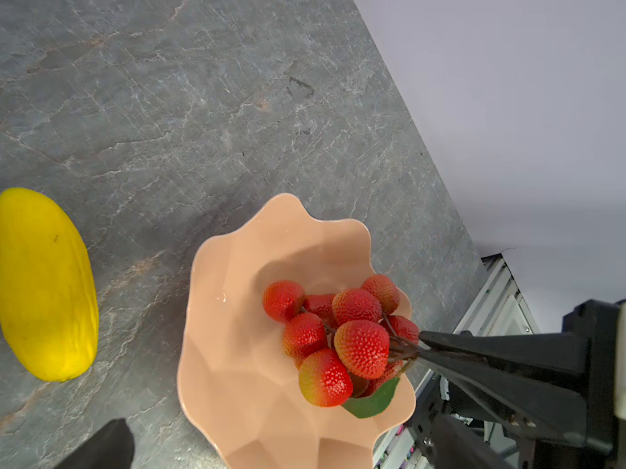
Question: After mirroring the image left-to-right, on which side of the gripper, right or left, would the yellow fruit at (43, 277) sit?
A) left
B) right
Answer: B

Question: Which way, left or right, should you tell someone standing in front of the camera and facing it to turn so the yellow fruit at (43, 277) is straight ahead?
A) left
B) right
Answer: B

